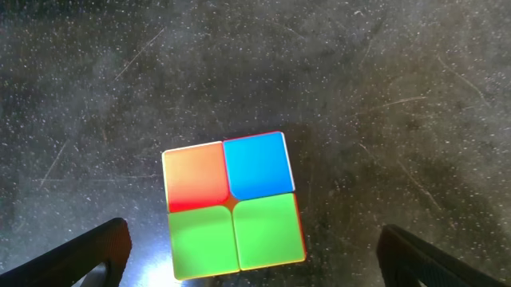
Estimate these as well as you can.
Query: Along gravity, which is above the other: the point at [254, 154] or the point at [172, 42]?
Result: the point at [254, 154]
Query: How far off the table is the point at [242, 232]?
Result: 49 millimeters
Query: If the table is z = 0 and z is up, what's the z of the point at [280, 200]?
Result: 48 millimeters
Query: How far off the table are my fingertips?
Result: 46 millimeters
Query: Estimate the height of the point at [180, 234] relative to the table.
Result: 49 millimeters
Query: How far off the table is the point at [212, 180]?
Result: 48 millimeters
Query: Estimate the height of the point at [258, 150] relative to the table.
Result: 48 millimeters
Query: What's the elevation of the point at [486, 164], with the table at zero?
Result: 0 millimeters
